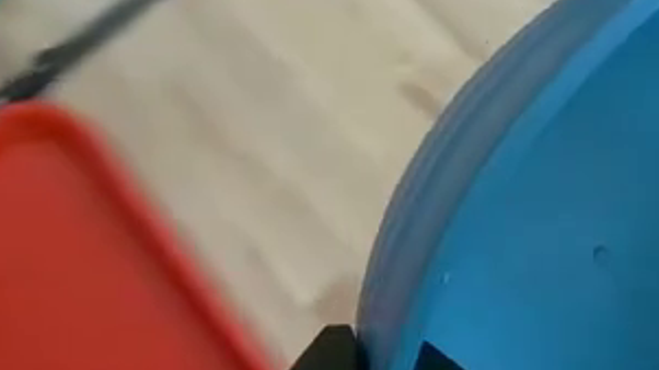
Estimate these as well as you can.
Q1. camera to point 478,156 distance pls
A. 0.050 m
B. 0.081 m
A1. B. 0.081 m

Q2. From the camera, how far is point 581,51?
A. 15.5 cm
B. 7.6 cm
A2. B. 7.6 cm

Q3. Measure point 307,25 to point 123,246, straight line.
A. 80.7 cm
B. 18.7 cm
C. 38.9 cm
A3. B. 18.7 cm

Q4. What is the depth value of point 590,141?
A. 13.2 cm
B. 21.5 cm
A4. A. 13.2 cm

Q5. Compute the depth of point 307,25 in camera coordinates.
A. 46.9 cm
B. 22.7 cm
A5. A. 46.9 cm

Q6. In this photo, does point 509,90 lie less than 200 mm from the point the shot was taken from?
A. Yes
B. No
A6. A. Yes

